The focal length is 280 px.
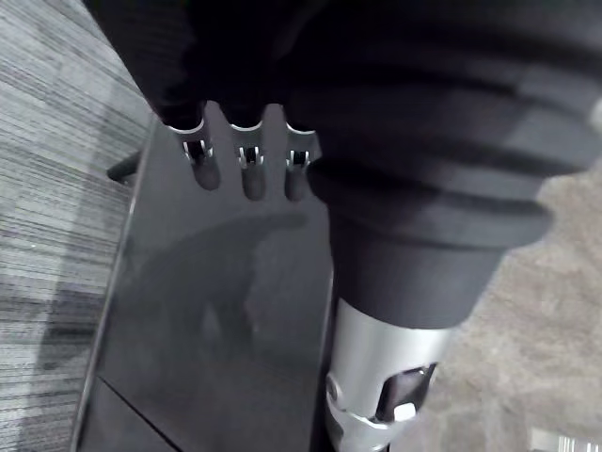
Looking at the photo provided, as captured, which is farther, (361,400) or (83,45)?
(83,45)

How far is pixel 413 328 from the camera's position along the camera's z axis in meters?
0.063

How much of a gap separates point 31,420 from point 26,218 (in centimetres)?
35.0

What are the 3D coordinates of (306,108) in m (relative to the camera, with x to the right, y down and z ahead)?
(-0.001, -0.026, 0.061)

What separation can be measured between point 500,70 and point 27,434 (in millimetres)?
772

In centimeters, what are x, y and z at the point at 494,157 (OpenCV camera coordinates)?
(3.0, -1.2, 4.7)

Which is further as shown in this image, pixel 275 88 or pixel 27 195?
pixel 27 195

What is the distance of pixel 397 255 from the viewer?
5.7 cm

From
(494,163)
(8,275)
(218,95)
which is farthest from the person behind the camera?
(8,275)

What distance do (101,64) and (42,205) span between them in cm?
29.6

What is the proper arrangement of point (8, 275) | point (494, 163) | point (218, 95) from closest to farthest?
point (494, 163)
point (218, 95)
point (8, 275)

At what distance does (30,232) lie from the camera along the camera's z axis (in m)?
0.481

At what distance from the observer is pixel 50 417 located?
501 millimetres

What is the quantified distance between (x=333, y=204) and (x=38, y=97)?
67.9cm

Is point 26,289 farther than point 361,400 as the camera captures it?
Yes

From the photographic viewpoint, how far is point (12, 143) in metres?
0.464

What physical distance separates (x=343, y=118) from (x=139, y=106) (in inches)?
27.92

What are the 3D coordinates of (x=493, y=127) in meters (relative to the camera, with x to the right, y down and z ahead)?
(0.029, -0.016, 0.045)

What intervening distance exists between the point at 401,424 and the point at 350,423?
1.5 centimetres

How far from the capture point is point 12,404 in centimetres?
46.2

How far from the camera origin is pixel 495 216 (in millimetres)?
51

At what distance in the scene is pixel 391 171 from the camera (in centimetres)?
5.4

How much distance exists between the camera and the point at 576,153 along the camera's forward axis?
0.049 meters
